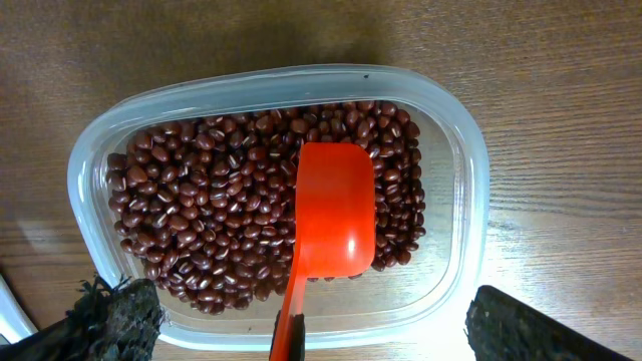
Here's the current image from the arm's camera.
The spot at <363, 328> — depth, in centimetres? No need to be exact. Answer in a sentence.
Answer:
The spot at <363, 328> sits 15 cm from the camera.
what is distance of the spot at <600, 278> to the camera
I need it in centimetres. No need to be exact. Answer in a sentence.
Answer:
Along the camera's viewing axis, the spot at <600, 278> is 22 cm out.
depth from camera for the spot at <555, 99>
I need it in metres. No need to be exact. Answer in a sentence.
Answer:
Seen from the camera, the spot at <555, 99> lies at a depth of 0.18 m.
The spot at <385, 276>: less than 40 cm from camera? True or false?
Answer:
True
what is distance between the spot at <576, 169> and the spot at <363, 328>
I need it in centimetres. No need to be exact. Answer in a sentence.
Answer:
The real-world distance between the spot at <576, 169> and the spot at <363, 328> is approximately 16 cm.
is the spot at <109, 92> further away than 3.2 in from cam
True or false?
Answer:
True
